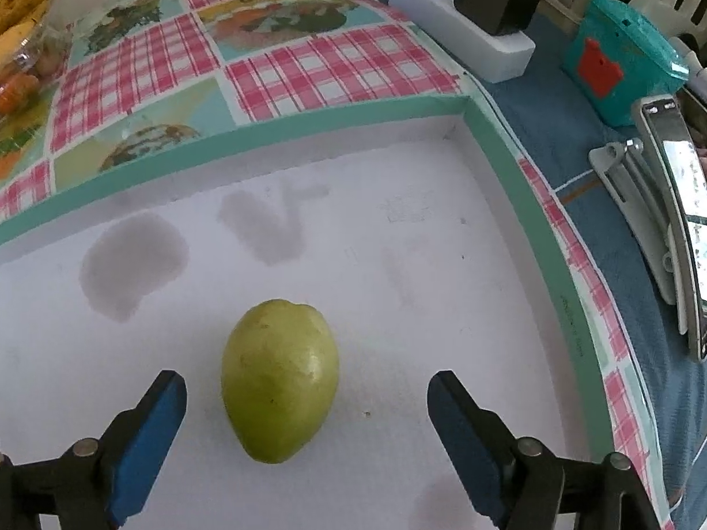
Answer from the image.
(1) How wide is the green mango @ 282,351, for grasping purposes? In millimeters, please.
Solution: approximately 37 mm
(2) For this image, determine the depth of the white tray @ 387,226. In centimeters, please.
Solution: approximately 14.8 cm
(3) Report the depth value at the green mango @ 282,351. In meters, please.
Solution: approximately 0.102 m
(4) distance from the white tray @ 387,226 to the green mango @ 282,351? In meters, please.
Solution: approximately 0.077 m
